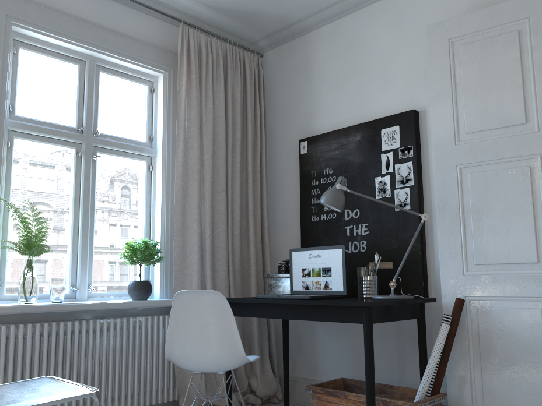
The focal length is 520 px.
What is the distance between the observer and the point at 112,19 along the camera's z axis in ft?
11.4

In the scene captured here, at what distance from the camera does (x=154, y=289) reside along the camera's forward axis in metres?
3.52

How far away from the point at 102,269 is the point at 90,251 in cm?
15

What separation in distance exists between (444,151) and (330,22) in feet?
4.86

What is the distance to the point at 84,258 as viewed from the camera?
3.20m

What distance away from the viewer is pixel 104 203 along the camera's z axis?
340cm

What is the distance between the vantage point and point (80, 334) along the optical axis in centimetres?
294

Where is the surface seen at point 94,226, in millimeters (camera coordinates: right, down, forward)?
(-1136, 150, 3305)

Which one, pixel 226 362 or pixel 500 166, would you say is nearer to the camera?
pixel 226 362

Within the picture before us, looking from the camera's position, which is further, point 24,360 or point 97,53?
point 97,53

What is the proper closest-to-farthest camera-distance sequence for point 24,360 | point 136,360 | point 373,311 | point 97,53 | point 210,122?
1. point 373,311
2. point 24,360
3. point 136,360
4. point 97,53
5. point 210,122

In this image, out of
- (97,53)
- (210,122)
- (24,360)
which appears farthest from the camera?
(210,122)

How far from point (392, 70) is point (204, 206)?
1.54m

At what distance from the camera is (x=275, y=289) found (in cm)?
345

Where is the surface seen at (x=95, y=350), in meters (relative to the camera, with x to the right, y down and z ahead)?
(-1.02, 0.86, 2.97)

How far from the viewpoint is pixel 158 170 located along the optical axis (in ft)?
11.9

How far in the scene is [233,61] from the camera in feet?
12.9

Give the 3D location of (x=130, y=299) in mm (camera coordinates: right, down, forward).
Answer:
(-928, 636, 3394)

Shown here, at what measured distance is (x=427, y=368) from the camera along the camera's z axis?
2582mm

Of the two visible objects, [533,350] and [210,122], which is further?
[210,122]

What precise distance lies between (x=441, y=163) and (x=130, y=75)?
2173mm

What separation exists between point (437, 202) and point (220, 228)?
146cm

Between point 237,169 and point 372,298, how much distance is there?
1420 millimetres
